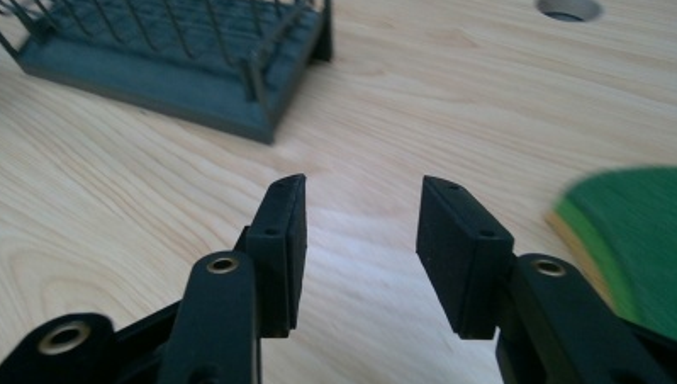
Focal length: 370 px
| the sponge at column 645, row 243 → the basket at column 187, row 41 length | 26.7 centimetres |
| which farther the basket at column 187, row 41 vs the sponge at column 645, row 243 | the basket |
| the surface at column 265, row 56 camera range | 21.6 centimetres |
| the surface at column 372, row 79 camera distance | 25.6 centimetres |
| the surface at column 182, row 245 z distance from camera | 18.4 centimetres |
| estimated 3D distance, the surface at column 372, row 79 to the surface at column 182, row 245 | 16.3 centimetres |
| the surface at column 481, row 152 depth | 21.1 centimetres |
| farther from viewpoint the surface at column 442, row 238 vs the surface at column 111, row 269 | the surface at column 111, row 269 |
